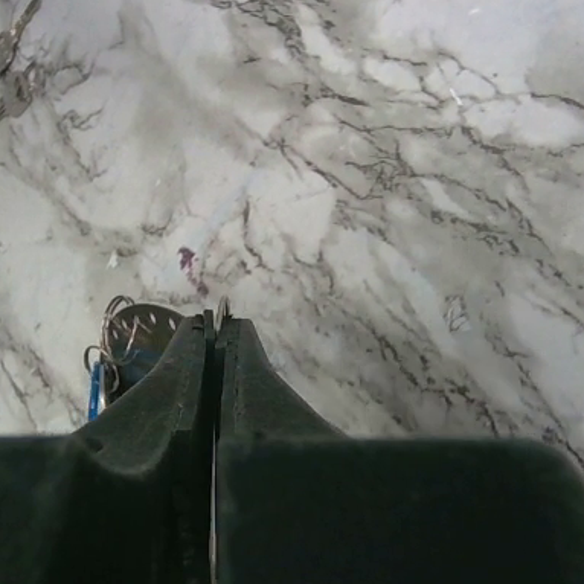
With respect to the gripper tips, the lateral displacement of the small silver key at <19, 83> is 125mm to the left.
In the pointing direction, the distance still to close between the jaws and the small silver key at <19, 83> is 214mm.
